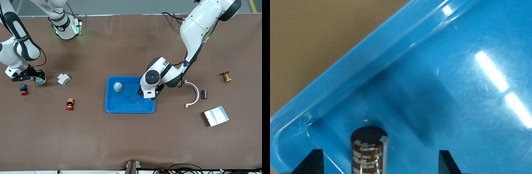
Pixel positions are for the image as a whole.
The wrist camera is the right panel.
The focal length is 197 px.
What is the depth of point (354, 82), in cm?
15.3
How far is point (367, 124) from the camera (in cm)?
16.8
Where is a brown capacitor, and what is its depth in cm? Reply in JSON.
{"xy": [368, 158], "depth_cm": 14.6}
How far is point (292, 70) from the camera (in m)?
0.164
